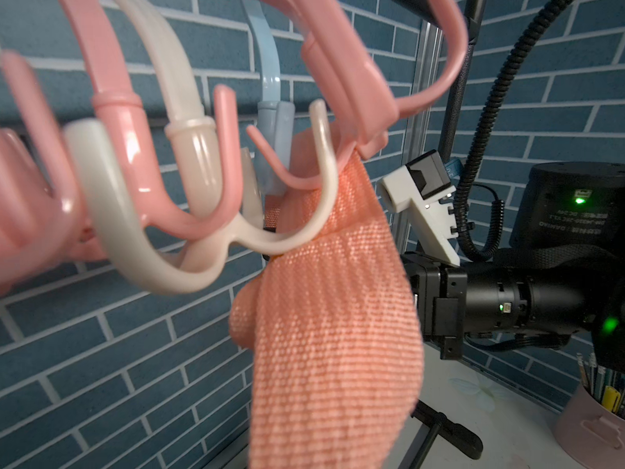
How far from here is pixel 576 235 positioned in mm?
185

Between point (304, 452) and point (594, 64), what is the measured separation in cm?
64.9

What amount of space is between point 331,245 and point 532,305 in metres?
0.196

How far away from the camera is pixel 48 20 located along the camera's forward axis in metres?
0.185

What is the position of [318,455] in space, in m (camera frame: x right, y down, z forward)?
(0.001, 0.047, 0.058)

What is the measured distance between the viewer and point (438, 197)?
0.203 metres

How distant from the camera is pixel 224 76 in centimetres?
29.4

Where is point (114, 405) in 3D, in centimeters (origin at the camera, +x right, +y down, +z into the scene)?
(-24.0, 19.3, 28.5)

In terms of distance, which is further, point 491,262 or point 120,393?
point 120,393

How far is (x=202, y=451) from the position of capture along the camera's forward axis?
40.4 centimetres

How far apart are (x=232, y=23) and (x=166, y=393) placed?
1.418 ft

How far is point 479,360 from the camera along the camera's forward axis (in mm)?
685

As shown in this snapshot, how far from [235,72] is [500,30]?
0.492 meters

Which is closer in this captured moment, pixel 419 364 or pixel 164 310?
pixel 419 364

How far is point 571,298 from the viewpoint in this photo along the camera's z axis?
0.197 m

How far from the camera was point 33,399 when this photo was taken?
0.224 m

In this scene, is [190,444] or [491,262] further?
[190,444]
